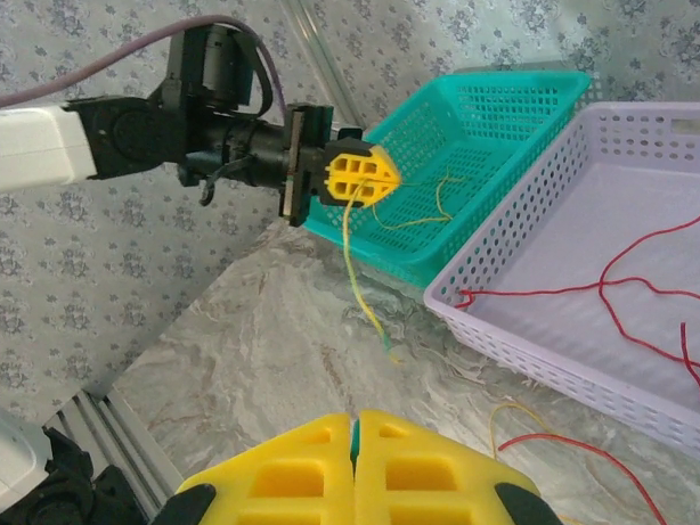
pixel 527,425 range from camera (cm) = 39
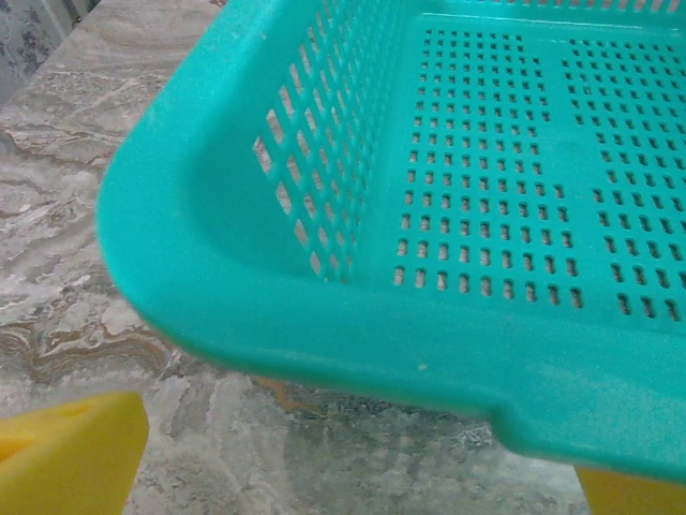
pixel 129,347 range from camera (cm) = 16
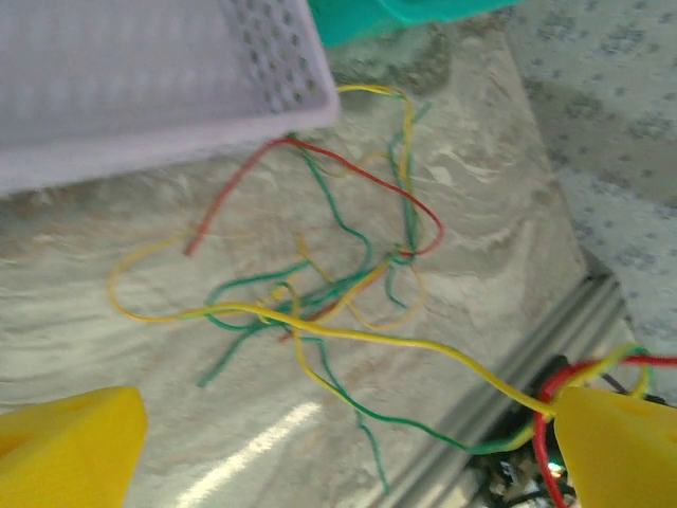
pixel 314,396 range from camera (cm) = 30
